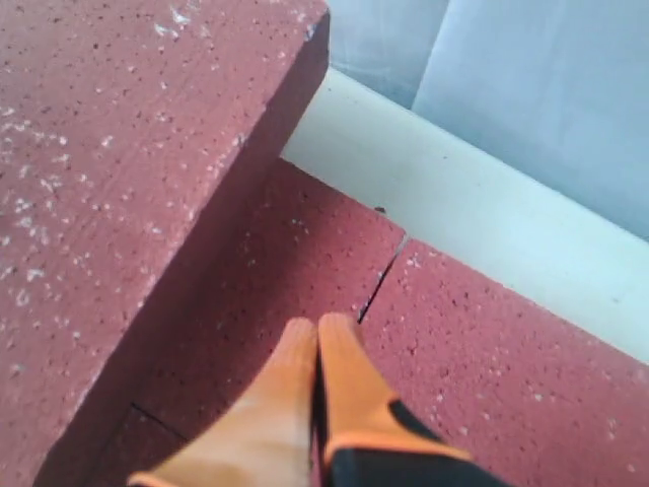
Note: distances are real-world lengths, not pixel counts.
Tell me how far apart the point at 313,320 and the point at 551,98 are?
16.4 cm

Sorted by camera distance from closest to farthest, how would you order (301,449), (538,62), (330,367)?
1. (301,449)
2. (330,367)
3. (538,62)

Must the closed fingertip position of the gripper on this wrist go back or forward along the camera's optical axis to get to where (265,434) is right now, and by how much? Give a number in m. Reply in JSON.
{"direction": "back", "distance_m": 0.050}

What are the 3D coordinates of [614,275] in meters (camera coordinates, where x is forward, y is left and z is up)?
(0.264, -0.152, -0.027)

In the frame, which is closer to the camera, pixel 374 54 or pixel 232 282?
pixel 232 282

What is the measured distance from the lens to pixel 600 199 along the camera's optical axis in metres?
0.283

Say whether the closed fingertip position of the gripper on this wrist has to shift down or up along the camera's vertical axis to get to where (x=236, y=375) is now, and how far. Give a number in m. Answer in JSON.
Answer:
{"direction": "down", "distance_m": 0.028}

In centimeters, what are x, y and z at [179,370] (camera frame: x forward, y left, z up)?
(19.8, 5.6, -5.8)

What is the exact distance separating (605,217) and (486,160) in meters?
0.073

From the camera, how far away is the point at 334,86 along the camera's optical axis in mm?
293

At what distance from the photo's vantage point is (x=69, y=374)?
0.147m

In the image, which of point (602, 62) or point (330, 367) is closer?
point (330, 367)

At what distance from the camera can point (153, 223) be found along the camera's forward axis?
0.160 m

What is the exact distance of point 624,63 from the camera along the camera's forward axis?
0.215 metres

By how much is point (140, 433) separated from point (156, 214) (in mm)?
91

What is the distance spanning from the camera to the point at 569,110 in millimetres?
253

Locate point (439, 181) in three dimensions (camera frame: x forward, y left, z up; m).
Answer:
(0.276, -0.064, 0.024)

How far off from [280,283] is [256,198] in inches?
1.54

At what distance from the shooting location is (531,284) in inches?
10.10

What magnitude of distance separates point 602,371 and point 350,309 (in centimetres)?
10.4

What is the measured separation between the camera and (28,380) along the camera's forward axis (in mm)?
146

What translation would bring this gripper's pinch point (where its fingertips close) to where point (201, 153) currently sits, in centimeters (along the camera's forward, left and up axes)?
(4.7, 4.0, 5.5)

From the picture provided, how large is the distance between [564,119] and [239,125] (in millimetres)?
178

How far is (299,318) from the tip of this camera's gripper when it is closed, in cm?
8.6

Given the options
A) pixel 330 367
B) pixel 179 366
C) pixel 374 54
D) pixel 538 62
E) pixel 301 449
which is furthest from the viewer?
pixel 374 54

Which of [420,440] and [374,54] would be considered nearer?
[420,440]

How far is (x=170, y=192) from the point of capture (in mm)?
163
